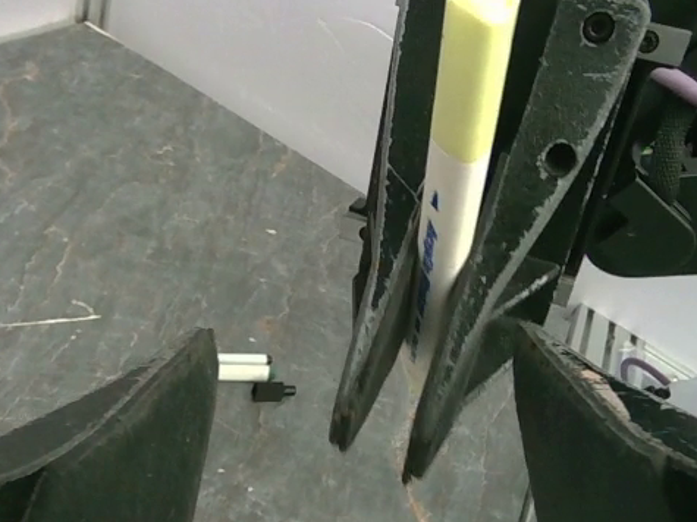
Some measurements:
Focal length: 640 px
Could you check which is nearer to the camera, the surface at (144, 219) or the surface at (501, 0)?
The surface at (501, 0).
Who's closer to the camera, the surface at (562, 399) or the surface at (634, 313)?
The surface at (562, 399).
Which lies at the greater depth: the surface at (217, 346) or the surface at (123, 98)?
The surface at (123, 98).
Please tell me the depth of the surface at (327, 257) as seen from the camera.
Approximately 0.653 m.
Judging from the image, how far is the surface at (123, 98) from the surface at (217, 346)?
Approximately 0.349 m.
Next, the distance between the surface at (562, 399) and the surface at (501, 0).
Approximately 0.070 m.
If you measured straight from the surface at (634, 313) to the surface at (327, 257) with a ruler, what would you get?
Approximately 0.372 m.
